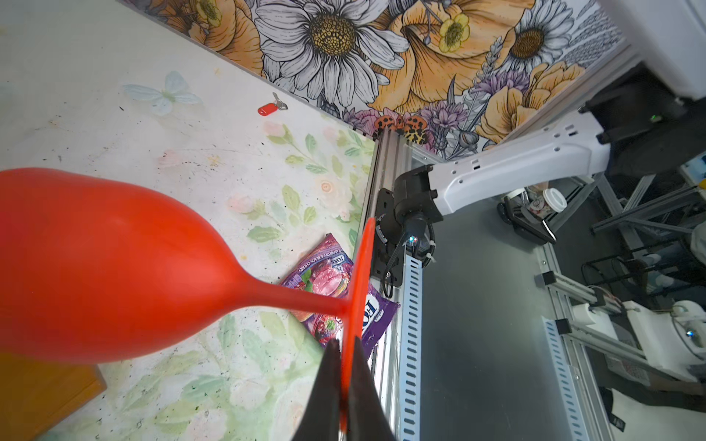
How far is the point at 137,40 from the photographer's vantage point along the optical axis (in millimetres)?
497

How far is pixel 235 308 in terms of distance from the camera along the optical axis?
100 millimetres

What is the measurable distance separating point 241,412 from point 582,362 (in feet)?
2.336

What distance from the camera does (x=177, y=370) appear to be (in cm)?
28.7

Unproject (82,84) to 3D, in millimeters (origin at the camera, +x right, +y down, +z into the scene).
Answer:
(-433, -199, 406)

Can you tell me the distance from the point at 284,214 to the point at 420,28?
0.459 meters

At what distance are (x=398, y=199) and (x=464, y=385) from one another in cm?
31.6

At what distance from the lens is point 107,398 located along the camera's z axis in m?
0.256

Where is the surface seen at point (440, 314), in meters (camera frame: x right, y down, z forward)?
(0.180, 0.179, 0.469)

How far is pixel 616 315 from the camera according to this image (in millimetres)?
687

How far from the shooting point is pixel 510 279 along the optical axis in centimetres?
59.4

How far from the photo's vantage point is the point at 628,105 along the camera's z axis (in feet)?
0.820

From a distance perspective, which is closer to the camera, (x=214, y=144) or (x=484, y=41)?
(x=214, y=144)

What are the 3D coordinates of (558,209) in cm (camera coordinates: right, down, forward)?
(62.4, -1.1, 72.5)

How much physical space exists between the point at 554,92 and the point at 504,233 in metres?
0.331

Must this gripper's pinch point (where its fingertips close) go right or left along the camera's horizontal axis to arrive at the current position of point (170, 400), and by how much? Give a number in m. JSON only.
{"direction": "left", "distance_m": 0.193}

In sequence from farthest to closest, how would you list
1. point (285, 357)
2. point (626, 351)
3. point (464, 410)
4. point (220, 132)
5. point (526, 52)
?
point (626, 351)
point (526, 52)
point (220, 132)
point (464, 410)
point (285, 357)

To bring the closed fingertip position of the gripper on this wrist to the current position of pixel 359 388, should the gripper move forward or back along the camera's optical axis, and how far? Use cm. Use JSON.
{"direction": "back", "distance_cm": 2.6}

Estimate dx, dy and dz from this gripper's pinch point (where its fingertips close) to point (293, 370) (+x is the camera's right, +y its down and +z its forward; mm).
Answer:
(-69, 146, 237)

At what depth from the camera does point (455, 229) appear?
0.602 meters

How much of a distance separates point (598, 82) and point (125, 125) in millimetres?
850

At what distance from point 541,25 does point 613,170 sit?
0.360 metres

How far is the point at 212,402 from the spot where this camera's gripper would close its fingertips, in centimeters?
28.9

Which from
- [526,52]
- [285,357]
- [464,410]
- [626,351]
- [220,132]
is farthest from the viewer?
[626,351]

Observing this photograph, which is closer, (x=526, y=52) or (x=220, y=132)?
(x=220, y=132)

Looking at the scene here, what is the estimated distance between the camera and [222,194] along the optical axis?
1.354 ft
